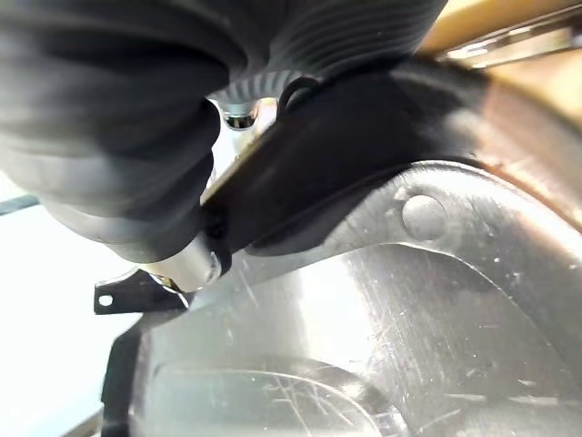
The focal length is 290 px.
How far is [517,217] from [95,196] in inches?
4.10

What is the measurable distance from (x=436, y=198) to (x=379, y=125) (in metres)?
0.031

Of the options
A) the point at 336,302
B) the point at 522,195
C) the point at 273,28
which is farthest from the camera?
the point at 336,302

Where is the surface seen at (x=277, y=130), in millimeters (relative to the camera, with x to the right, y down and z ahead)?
(0, -38, 106)

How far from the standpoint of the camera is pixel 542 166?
8.0cm

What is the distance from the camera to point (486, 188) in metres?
0.084

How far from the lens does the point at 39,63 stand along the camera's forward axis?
37 millimetres

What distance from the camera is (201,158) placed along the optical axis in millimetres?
65

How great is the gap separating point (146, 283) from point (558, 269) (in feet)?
0.477

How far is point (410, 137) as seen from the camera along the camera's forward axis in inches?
3.58

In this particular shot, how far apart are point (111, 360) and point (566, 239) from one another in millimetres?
185

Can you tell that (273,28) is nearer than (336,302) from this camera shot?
Yes

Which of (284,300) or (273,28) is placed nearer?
(273,28)

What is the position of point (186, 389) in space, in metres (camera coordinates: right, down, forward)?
(-0.045, 0.078, 0.144)

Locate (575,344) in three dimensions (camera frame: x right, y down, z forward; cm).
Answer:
(8.3, 3.1, 7.9)

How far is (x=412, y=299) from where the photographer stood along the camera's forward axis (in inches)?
3.81

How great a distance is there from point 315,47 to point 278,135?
0.041 meters

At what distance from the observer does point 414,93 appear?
83 mm

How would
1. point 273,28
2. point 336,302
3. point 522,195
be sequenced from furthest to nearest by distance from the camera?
point 336,302, point 522,195, point 273,28

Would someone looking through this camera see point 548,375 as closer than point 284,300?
Yes

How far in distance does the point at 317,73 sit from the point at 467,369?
0.339ft

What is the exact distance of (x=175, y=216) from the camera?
71mm

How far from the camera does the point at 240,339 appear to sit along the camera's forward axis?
136 mm
